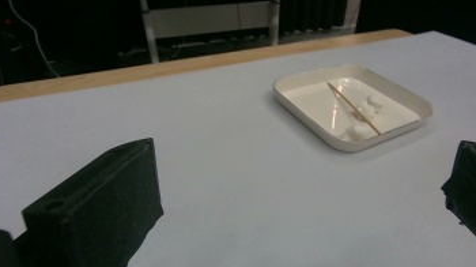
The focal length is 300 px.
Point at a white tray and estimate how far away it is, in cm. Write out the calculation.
Pixel: (303, 93)
Edges: (285, 76), (400, 133)
Size in pixels = sqrt((400 - 285)**2 + (133 - 76)**2) = 128 px
Actual size ~ 15.7 cm
Distance from the camera = focal length * actual size / size in pixels = 300 * 15.7 / 128 = 36.8 cm
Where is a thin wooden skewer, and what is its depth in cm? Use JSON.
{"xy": [333, 87], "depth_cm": 39.4}
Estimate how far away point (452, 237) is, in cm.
21.8
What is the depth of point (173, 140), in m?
0.295
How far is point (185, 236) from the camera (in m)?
0.209
